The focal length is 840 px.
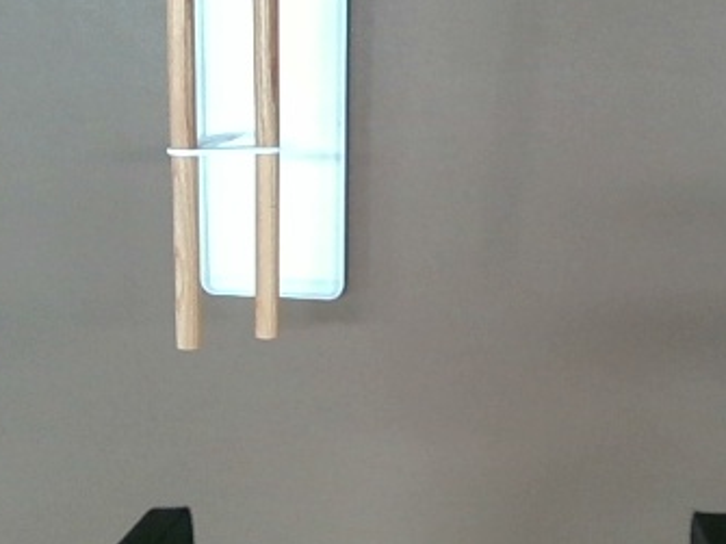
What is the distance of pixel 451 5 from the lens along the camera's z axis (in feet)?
1.931

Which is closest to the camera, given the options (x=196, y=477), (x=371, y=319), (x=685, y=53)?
(x=685, y=53)

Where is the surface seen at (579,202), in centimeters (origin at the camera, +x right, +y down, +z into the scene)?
(15.9, -5.1, 60.2)

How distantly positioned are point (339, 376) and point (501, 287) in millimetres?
143

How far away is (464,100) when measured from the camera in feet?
1.971

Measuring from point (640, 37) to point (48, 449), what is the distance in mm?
554

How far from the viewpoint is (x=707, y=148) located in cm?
57.9

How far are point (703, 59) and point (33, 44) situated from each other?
1.587ft

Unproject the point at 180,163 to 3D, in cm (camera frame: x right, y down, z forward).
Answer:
(-10.8, -6.6, 52.7)

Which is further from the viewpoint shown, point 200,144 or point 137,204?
point 137,204

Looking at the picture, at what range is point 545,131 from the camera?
596mm

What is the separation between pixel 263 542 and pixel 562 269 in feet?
1.068

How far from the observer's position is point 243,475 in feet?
2.261

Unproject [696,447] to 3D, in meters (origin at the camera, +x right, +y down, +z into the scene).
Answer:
(0.259, 0.137, 0.626)

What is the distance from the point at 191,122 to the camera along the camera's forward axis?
0.523 metres

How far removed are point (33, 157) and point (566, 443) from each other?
45.5 cm

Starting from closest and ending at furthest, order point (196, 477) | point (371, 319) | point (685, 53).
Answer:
point (685, 53), point (371, 319), point (196, 477)

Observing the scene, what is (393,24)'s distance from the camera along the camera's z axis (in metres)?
0.598

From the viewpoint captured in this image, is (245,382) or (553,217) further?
(245,382)

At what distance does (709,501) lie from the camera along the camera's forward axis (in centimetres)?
63.3

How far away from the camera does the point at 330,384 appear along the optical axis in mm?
662

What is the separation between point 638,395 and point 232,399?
313mm

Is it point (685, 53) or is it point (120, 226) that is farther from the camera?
point (120, 226)
